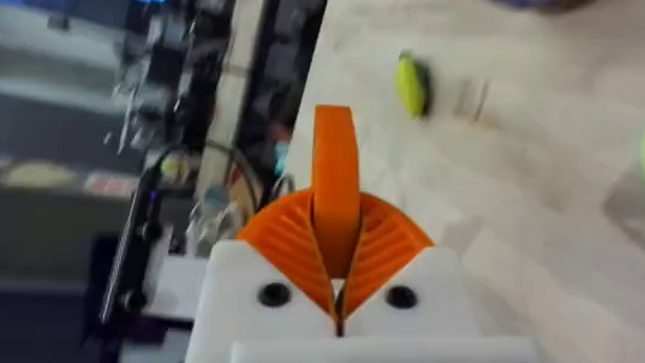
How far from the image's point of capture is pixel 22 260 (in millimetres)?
2771

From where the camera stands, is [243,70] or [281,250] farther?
[243,70]

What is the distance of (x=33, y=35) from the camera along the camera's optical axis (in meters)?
4.543

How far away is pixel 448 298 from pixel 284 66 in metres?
2.876

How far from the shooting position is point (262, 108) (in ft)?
7.711

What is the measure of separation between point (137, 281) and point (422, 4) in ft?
1.620

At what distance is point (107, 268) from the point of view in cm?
179.5

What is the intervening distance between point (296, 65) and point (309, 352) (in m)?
2.929

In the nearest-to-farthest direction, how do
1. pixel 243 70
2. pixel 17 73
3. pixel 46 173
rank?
1. pixel 243 70
2. pixel 46 173
3. pixel 17 73

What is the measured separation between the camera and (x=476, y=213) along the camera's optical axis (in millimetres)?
431

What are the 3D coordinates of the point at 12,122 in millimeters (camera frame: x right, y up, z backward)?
(-3090, 595, -4405)

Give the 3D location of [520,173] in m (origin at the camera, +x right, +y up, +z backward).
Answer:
(0.177, 0.007, -0.390)

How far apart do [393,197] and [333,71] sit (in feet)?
1.190

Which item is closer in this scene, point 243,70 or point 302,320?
point 302,320

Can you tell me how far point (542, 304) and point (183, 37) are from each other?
16.517ft

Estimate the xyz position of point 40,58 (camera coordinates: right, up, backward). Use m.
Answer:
(-2.937, 1.285, -4.584)

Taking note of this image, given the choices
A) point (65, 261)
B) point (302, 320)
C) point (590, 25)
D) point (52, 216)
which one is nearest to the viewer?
point (302, 320)

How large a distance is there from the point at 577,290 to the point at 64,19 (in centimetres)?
546.5

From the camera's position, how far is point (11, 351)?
221.7 cm

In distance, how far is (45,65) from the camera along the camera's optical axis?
181.00 inches

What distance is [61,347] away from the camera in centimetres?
231.3

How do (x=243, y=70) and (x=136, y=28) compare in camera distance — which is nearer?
(x=243, y=70)

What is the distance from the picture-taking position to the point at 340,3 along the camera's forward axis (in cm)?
87.5
